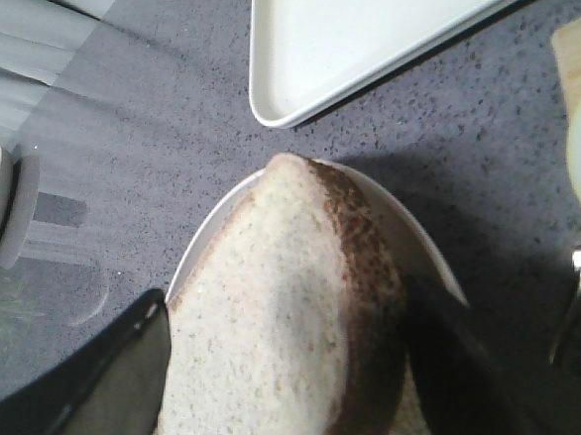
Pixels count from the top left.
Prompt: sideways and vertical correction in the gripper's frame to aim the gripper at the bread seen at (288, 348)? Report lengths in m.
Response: 0.001 left, 0.021 down

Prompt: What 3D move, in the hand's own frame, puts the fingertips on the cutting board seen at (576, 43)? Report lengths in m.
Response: 0.081 right, 0.060 up, 0.049 forward

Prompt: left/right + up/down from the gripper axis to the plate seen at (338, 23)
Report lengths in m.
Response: 0.025 right, 0.061 up

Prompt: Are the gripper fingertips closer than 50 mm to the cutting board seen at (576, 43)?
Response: nope

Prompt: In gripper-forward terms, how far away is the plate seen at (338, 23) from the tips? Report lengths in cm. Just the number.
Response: 16.5

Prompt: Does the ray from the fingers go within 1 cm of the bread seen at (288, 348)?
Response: nope

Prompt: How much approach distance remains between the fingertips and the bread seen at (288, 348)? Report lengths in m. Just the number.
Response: 0.016

